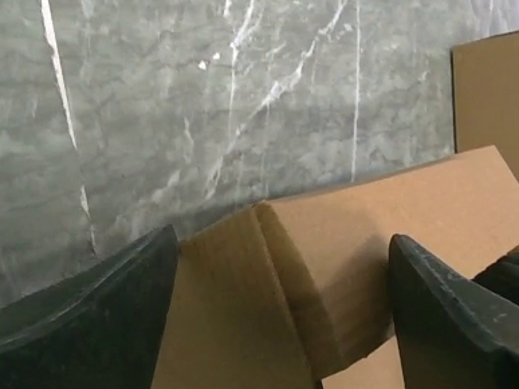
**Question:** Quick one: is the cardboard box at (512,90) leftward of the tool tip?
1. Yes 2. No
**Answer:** 2

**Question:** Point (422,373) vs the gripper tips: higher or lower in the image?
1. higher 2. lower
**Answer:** 2

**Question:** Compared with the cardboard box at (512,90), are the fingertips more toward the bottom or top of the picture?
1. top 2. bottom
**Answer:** 2

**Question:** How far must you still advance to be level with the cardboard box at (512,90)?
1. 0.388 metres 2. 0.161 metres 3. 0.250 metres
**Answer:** 3

